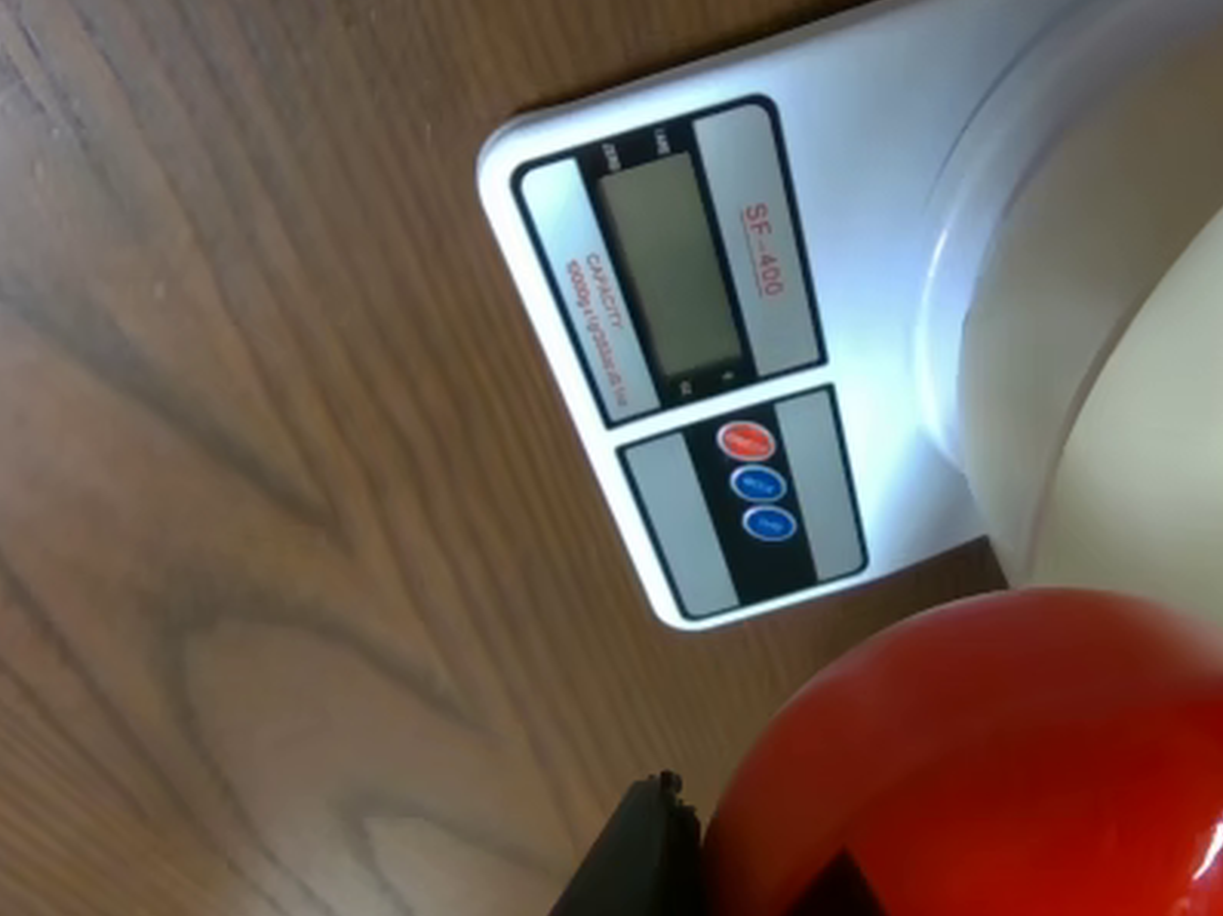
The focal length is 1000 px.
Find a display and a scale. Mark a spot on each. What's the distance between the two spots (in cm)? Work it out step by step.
Display: pixel (662, 235), depth ≈ 21.2 cm
Scale: pixel (757, 210), depth ≈ 21.3 cm
Offset across the image ≈ 2.1 cm
Depth offset = 21.3 − 21.2 = 0.1 cm
Total distance = √(offset across the image² + depth offset²) = √(2.1² + 0.1²) = 2.1 cm
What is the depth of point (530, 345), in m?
0.238
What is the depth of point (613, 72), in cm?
20.6
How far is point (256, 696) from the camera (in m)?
0.277
